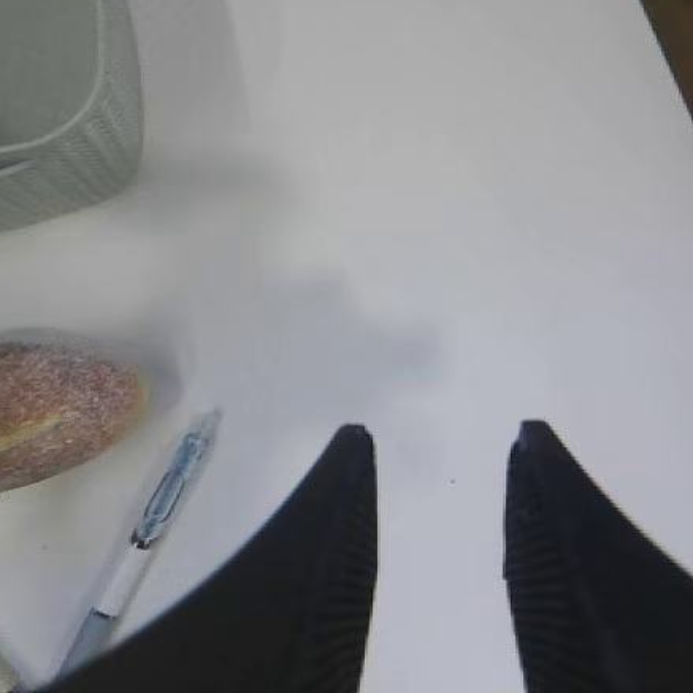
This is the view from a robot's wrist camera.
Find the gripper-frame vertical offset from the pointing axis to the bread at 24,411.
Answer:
down by 11.0 centimeters
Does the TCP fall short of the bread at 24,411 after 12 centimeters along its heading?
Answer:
yes
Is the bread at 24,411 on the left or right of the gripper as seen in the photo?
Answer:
left
